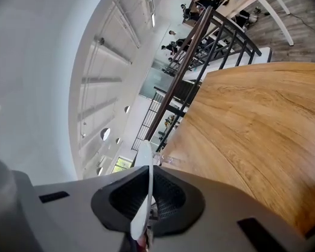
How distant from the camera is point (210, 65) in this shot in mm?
1882

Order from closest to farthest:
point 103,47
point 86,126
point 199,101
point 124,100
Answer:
point 199,101 → point 103,47 → point 86,126 → point 124,100

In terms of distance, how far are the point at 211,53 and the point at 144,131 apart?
573.6cm

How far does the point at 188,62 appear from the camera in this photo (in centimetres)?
72.4

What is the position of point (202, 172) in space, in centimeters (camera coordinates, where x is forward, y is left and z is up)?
(39.1, -22.0, -22.4)

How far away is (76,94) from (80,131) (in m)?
2.72

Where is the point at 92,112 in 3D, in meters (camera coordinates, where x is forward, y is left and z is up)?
(3.328, 2.772, 0.567)

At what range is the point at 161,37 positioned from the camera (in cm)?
382.2

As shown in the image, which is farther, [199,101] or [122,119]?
[122,119]

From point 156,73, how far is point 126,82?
187.2cm

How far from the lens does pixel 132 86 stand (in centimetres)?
500.4

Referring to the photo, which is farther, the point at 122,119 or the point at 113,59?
the point at 122,119

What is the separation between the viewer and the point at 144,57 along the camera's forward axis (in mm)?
4371

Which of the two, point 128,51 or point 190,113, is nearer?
point 190,113

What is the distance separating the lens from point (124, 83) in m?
4.90

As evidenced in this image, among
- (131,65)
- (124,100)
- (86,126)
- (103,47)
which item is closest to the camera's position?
(103,47)

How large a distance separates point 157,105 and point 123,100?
2228 millimetres

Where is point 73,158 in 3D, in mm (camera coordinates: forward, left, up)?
(1341, 1655, -667)

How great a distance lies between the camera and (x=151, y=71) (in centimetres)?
499.7

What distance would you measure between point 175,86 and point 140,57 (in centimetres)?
508.5

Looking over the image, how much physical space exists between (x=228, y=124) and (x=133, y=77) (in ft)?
18.34

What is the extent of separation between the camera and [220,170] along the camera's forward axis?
12.41 inches

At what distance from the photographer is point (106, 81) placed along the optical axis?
3454mm
